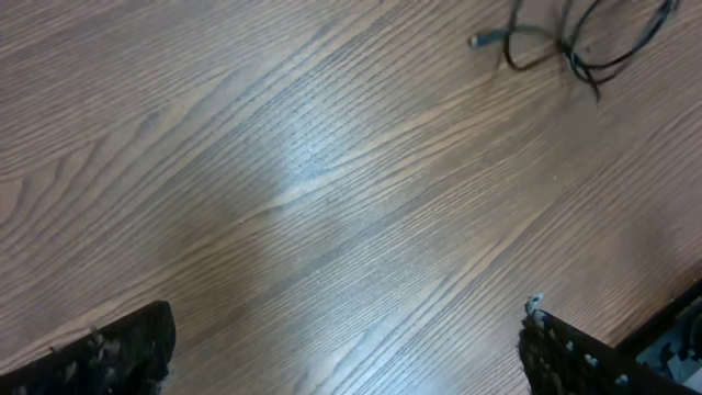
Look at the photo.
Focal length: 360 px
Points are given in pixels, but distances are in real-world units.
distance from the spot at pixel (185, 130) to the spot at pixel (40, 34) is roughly 13.5 centimeters
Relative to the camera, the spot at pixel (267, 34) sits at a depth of 33.3 centimeters.
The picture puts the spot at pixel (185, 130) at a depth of 32.1 centimeters.
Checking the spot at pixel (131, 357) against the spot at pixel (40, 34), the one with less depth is the spot at pixel (131, 357).
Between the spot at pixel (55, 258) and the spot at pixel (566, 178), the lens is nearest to the spot at pixel (55, 258).
